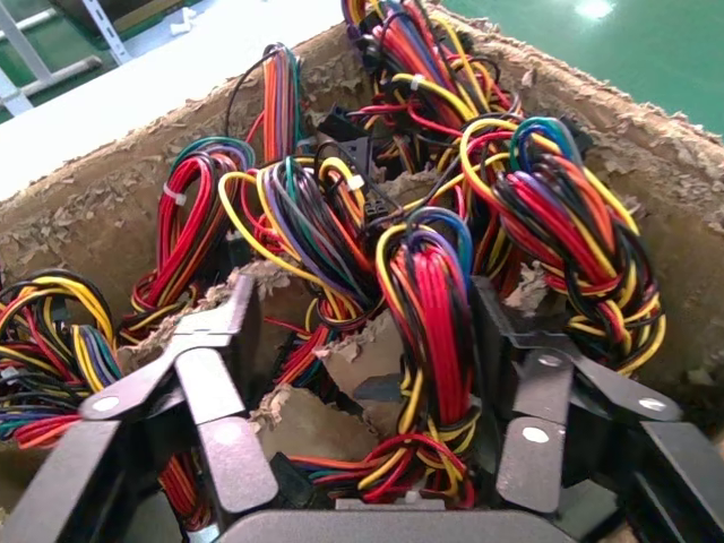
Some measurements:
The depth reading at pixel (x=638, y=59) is 63.8 inches.
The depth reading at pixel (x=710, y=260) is 7.3 inches.
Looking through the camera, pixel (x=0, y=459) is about 6.6 inches away.
